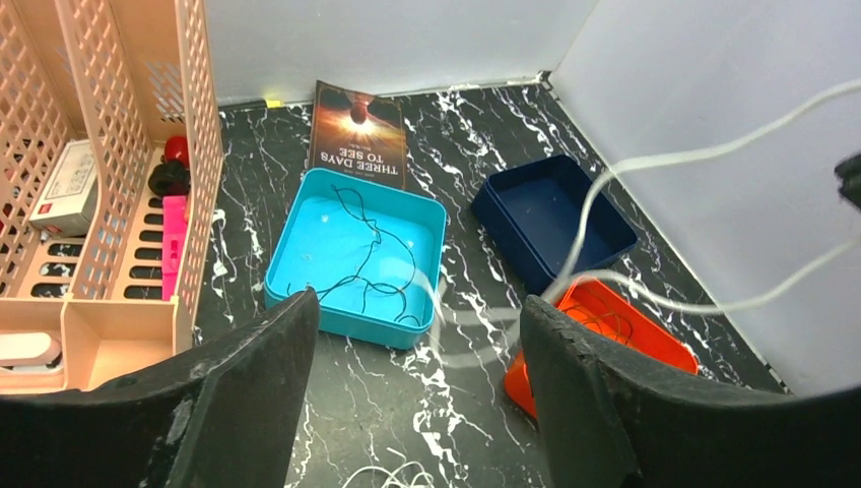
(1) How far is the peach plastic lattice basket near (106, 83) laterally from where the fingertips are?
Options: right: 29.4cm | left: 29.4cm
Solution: left: 29.4cm
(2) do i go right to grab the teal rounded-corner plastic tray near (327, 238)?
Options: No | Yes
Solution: No
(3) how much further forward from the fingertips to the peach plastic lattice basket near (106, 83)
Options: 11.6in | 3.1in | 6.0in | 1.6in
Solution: 11.6in
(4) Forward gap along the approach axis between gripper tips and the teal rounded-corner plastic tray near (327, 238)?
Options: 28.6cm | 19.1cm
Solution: 28.6cm
